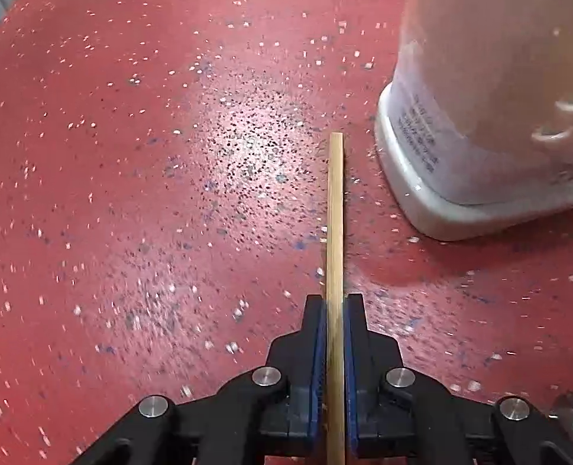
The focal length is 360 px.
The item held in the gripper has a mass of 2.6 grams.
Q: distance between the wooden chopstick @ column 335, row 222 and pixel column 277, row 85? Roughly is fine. around 8 cm
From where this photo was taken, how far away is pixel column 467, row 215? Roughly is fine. around 11 cm
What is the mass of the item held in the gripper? Its mass is 2.6 grams.
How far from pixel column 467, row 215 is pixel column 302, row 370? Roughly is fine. around 7 cm
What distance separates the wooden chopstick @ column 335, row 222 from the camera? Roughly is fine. around 13 cm
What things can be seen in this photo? Thin stick, black gripper, pale container, speckled red surface
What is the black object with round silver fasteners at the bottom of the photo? It is a gripper with two jaws.
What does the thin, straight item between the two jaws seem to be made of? It seems to be made of wood.
